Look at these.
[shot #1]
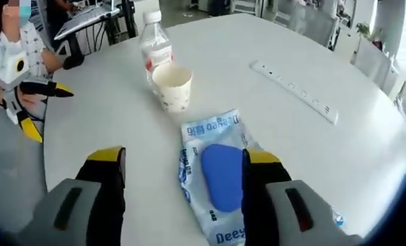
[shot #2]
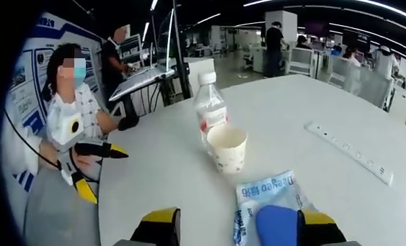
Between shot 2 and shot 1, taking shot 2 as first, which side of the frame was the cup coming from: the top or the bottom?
the bottom
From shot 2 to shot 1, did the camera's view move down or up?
down
